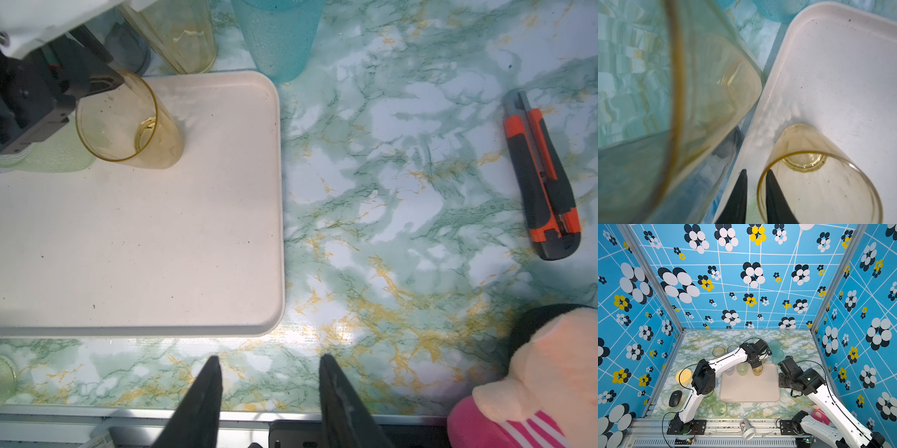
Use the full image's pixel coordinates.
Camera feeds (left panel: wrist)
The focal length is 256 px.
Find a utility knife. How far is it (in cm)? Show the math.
Position in the image: (542, 179)
Endpoints: (520, 90), (561, 258)
Span in the image = √((561 - 520)² + (258 - 90)²) = 173 px
True span ≈ 16.6 cm
Distance = focal length × true span / span in the image = 256 × 16.6 / 173 = 24.6 cm
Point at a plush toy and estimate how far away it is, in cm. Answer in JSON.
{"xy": [537, 377], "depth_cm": 21.8}
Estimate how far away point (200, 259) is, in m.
0.29
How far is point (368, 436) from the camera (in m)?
0.06
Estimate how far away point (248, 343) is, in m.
0.29
